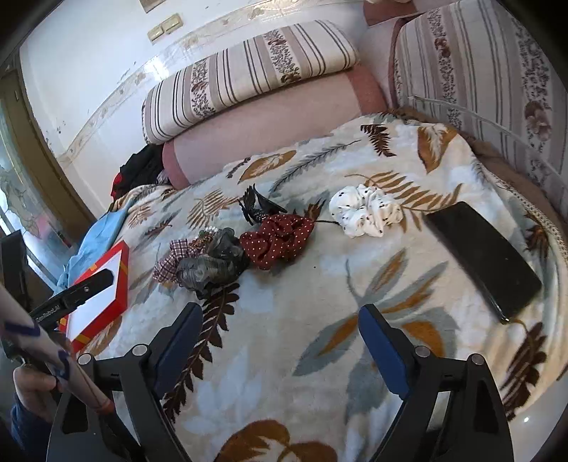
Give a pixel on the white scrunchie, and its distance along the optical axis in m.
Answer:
(365, 211), 0.215 m

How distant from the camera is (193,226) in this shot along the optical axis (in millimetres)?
435

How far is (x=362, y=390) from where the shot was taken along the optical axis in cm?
13.5

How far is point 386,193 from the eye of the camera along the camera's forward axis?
284 mm

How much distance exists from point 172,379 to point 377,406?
147mm

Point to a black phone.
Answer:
(484, 254)

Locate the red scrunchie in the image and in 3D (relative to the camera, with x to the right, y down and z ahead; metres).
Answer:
(279, 240), at (-0.001, -0.006, 0.246)

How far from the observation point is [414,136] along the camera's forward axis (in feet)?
1.17

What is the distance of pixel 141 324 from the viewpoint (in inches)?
10.71

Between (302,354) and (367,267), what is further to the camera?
(367,267)

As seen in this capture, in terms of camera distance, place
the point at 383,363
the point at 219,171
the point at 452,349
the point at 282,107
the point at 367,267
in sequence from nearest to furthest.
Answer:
the point at 383,363
the point at 452,349
the point at 367,267
the point at 282,107
the point at 219,171

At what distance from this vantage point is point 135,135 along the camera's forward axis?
83.2 cm

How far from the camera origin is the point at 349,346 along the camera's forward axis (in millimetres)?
164

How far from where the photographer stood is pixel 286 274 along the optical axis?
0.25m

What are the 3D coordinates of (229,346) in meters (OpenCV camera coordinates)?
(-0.052, 0.105, 0.205)

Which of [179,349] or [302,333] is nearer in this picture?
[179,349]

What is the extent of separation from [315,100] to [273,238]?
0.53 meters

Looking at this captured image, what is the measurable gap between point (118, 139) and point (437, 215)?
4.414ft

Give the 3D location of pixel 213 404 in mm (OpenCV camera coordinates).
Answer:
(-64, 154, 161)

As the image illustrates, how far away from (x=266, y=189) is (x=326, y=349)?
13.12 inches

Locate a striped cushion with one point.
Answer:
[489,71]
